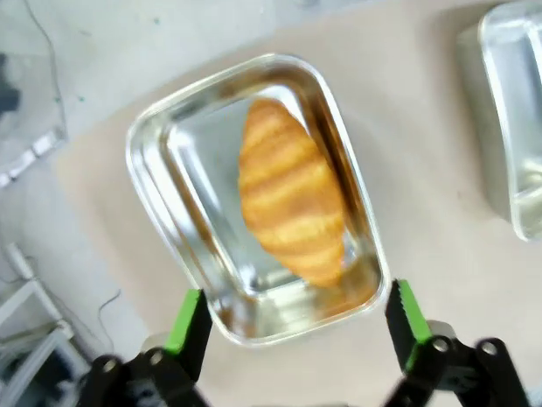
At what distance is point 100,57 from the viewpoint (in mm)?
1027

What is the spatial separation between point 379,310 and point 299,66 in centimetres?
22.7

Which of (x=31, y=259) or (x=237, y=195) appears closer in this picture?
(x=237, y=195)

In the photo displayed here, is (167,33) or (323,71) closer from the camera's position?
(323,71)

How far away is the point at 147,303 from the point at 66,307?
146.9 cm

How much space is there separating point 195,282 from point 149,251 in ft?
0.257

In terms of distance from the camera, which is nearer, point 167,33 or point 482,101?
point 482,101

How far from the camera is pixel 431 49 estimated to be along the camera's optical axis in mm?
202

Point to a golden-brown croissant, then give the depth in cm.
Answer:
[292,193], 18.4 cm

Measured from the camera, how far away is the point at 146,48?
3.342 ft

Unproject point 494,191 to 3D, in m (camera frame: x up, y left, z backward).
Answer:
(0.011, -0.185, -0.217)

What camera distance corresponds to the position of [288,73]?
0.193 meters

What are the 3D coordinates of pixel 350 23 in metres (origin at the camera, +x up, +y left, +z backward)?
(0.130, -0.057, -0.199)

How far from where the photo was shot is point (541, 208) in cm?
21.7

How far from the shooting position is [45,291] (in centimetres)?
130.0

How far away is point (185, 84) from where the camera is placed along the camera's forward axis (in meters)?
0.218

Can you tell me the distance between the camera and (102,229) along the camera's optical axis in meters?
0.255

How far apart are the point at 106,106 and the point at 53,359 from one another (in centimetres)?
123.0
